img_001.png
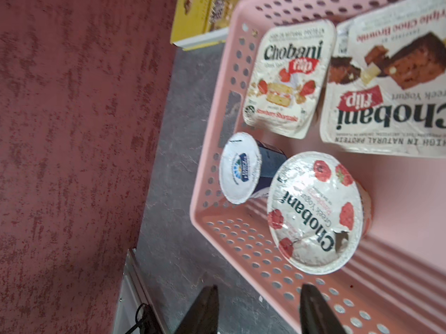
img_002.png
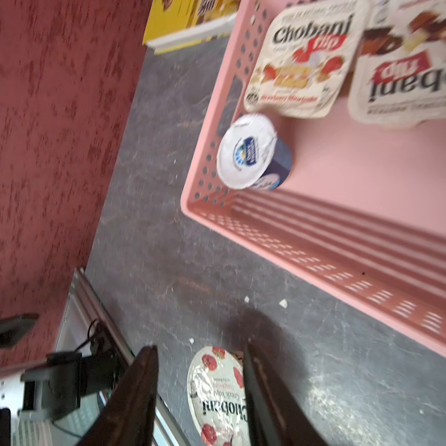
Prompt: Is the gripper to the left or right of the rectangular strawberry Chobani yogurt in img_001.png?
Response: left

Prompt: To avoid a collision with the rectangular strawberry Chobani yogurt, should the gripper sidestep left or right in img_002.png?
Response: left

